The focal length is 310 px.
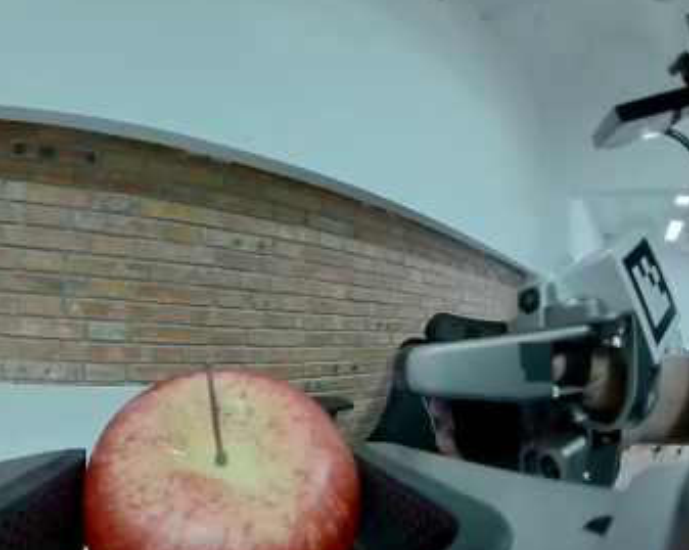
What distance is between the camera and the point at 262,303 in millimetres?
938

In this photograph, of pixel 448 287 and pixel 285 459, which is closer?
pixel 285 459

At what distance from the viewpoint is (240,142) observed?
731mm

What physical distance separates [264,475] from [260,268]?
89.2cm

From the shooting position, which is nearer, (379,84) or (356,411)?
(379,84)

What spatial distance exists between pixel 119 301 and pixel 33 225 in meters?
0.29

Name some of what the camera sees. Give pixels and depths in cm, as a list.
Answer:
- apple [217,499]: 6.2 cm

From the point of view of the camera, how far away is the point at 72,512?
0.05 meters

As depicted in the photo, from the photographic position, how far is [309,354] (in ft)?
3.55

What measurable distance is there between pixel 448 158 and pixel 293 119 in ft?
2.81

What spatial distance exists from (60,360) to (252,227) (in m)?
0.67

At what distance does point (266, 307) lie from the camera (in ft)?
3.11

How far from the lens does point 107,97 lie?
1.628ft

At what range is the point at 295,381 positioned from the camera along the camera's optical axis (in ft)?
3.43

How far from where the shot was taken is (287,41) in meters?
0.83

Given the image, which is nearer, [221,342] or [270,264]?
[221,342]

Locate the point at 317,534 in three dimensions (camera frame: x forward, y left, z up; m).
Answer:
(0.068, 0.002, -0.068)

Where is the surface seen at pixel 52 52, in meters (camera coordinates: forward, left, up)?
(0.397, 0.564, 0.531)
